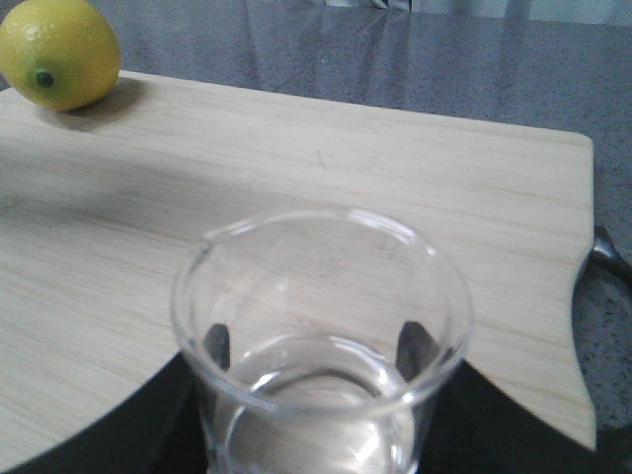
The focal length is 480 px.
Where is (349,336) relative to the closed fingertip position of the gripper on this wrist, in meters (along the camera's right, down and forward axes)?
(0.008, 0.001, 0.028)

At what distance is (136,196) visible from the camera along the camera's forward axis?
0.23 metres

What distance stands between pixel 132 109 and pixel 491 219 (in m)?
0.24

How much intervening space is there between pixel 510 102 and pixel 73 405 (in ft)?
1.09

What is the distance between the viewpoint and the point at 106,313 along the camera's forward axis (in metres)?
0.17

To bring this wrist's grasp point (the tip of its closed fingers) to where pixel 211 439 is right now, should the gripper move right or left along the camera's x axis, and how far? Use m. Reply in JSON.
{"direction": "left", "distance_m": 0.023}

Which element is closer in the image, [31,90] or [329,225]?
[329,225]

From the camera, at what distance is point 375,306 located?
0.508 feet

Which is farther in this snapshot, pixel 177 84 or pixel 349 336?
pixel 177 84

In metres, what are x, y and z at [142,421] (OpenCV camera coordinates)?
(-0.027, 0.030, 0.075)

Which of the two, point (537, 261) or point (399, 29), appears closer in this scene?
point (537, 261)

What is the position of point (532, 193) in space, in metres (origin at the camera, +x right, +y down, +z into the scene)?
(0.096, -0.015, 0.219)

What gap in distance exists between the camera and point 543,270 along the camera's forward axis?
17.6 centimetres

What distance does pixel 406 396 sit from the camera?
0.357 ft

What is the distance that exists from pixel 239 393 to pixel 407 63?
1.315 feet

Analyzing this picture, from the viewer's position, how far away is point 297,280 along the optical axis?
16.6cm

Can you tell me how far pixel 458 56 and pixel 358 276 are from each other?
348 mm

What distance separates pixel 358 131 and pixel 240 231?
0.359 ft

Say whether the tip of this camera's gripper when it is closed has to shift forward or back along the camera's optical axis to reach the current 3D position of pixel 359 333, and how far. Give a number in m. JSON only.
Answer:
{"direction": "forward", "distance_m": 0.030}

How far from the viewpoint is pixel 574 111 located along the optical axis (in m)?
0.34

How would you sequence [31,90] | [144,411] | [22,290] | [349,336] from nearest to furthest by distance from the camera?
[144,411] → [349,336] → [22,290] → [31,90]

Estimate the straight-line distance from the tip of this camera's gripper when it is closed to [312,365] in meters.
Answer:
0.01

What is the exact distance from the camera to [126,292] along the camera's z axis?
0.17 meters

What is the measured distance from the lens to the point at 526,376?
0.14m

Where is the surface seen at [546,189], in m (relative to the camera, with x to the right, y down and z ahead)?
(0.103, -0.017, 0.221)

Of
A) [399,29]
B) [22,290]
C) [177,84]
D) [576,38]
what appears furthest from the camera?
[399,29]

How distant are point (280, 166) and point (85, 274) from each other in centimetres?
10.5
